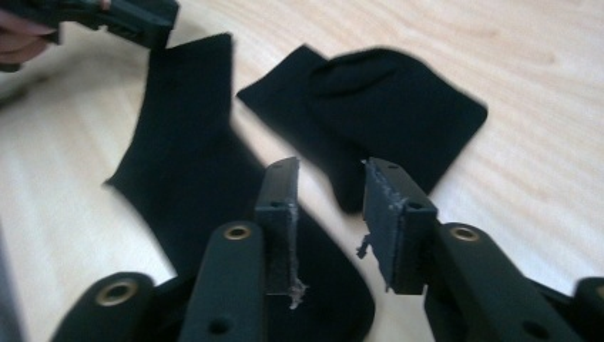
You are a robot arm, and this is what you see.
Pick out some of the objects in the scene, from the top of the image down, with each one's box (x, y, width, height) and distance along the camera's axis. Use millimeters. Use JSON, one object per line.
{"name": "black cloth", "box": [107, 34, 268, 308], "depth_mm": 205}
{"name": "black cloth", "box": [238, 46, 249, 166], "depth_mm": 208}

